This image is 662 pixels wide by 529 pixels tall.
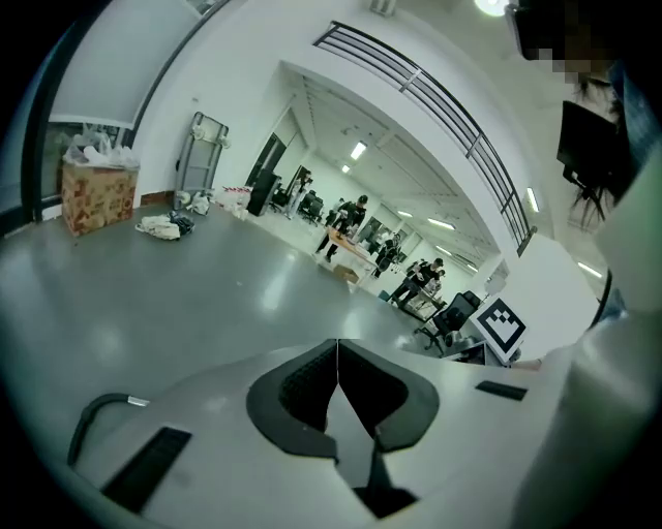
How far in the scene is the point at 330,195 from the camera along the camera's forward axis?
19.617 feet

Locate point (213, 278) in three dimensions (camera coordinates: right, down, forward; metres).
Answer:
(-0.939, 0.099, 1.036)

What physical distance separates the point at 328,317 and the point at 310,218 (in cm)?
506.6

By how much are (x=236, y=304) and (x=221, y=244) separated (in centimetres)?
81.2

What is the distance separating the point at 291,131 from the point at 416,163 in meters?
3.579

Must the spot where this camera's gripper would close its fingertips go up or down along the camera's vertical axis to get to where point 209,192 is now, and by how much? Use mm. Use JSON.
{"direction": "up", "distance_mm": 1083}

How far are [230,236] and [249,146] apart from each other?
1.932 metres

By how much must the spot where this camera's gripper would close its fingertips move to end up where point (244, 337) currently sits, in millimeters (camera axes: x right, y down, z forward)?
(-564, 390, 730)

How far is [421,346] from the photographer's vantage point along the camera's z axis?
6.877 ft

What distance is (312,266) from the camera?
235.4 centimetres

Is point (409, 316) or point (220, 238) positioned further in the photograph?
point (409, 316)

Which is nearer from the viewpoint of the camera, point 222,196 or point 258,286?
point 258,286

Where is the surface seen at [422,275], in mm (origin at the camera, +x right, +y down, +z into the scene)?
(1871, 207, 3099)

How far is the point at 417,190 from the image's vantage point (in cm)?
397.2

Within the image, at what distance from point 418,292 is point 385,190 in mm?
4411

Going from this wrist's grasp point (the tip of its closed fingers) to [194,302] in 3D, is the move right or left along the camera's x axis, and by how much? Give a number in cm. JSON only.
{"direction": "left", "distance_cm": 89.5}

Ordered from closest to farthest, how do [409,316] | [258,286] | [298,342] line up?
[298,342] → [258,286] → [409,316]

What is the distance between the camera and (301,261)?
2.241 meters

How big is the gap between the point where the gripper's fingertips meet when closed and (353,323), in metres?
1.660

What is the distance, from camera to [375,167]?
4.337 m

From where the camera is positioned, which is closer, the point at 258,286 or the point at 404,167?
the point at 258,286

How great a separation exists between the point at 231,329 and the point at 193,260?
69.4 centimetres

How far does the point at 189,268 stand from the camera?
0.943m

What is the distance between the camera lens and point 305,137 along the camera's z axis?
4.597 metres

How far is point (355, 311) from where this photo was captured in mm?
1923

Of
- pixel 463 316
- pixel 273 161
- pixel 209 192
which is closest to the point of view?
pixel 209 192

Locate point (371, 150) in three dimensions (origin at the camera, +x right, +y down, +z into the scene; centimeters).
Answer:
(93.1, -292.6, 338.7)
